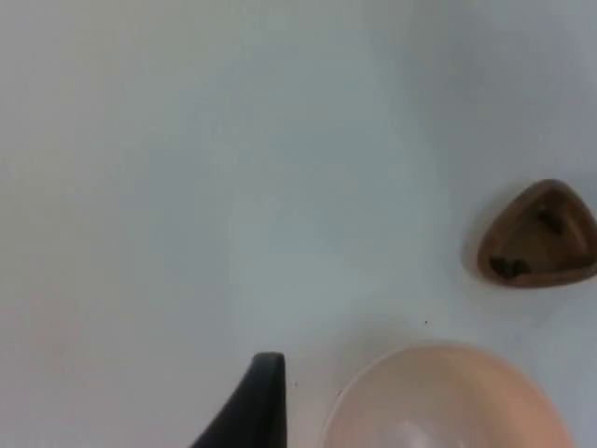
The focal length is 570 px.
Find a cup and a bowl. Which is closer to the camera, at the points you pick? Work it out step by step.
Cup: pixel (540, 235), depth ≈ 40.2 cm
Bowl: pixel (449, 396), depth ≈ 34.0 cm
Comparison: 34.0 < 40.2
Closer to the camera: bowl
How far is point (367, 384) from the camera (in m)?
0.353
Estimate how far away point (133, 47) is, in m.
0.407
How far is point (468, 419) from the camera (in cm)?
34.8
